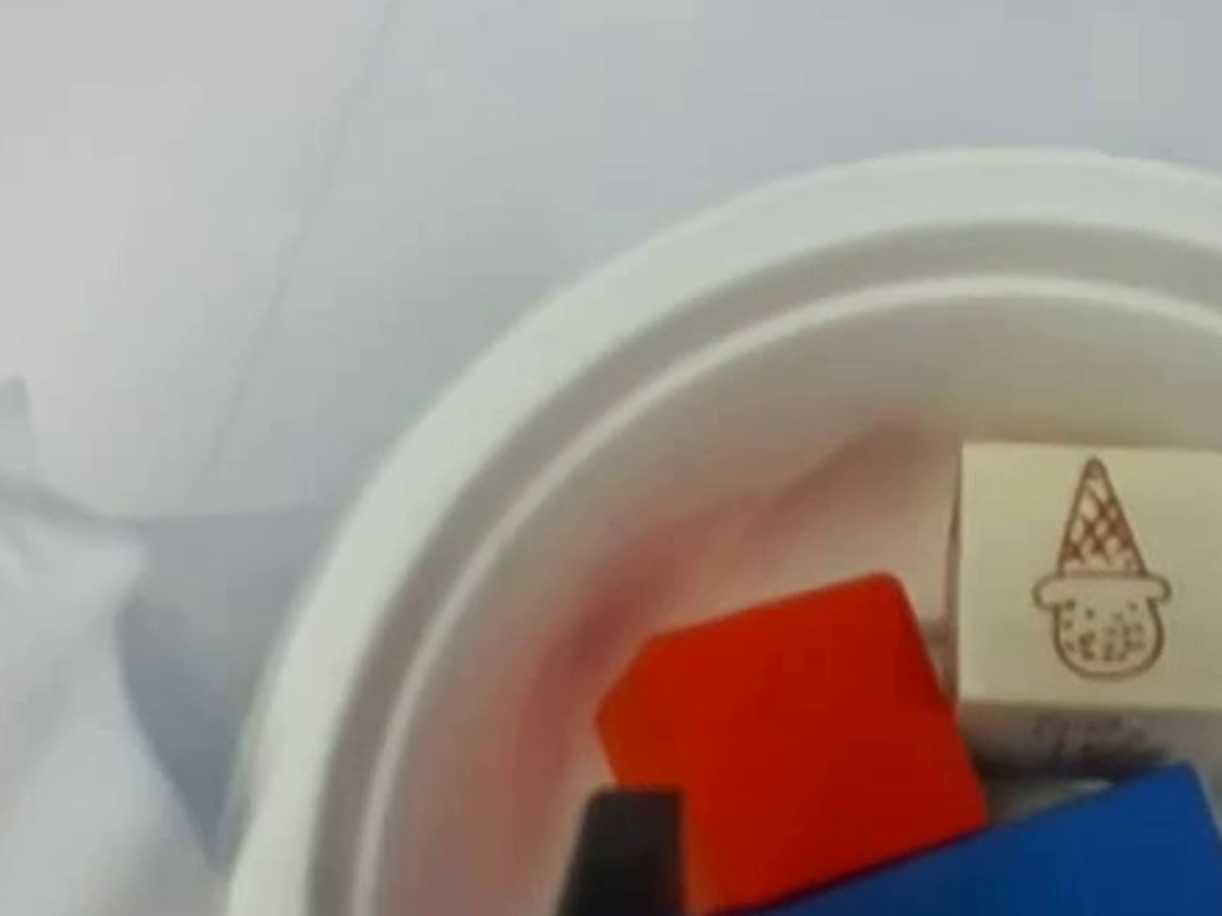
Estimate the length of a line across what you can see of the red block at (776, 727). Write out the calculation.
Actual span ≈ 3.1 cm
Edge pixels: (736, 613), (832, 883)
Span in the image = √((832 − 736)² + (883 − 613)²) = 287 px
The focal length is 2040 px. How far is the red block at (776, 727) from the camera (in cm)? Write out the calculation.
Depth = focal length × actual span / span in the image = 2040 × 3.1 / 287 = 22.0 cm
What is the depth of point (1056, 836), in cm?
21.7
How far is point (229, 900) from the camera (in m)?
0.188
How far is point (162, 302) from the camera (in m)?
0.254
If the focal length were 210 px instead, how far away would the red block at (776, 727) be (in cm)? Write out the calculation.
Depth = focal length × actual span / span in the image = 210 × 3.1 / 287 = 2.3 cm
